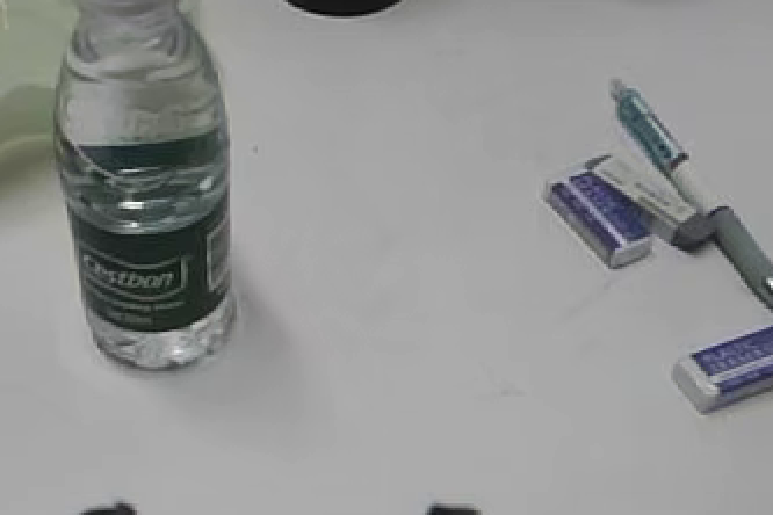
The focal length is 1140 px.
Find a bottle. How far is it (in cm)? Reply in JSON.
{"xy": [140, 151], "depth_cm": 35.8}
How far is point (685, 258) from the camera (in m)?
0.473
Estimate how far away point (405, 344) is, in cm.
44.5
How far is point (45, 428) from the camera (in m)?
0.421
